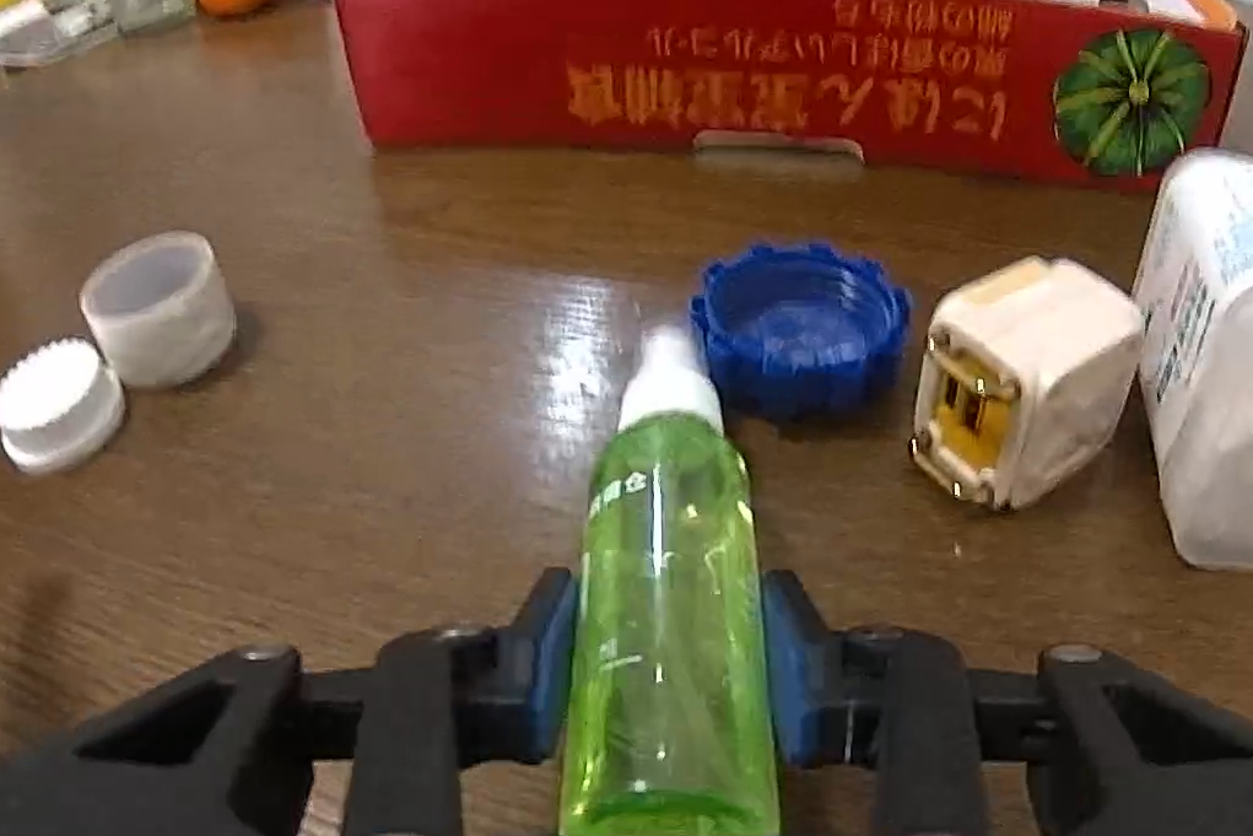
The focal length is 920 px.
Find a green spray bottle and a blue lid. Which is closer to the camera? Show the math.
Green spray bottle: at (674, 596), depth: about 12.7 cm
Blue lid: at (799, 332), depth: about 22.8 cm
Depths: 12.7 < 22.8
Answer: green spray bottle
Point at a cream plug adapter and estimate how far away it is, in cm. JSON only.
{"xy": [1024, 387], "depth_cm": 17.3}
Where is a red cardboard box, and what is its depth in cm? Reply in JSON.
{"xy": [790, 92], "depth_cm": 30.3}
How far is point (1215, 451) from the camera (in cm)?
16.3
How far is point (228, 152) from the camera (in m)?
0.36
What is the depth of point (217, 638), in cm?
17.5
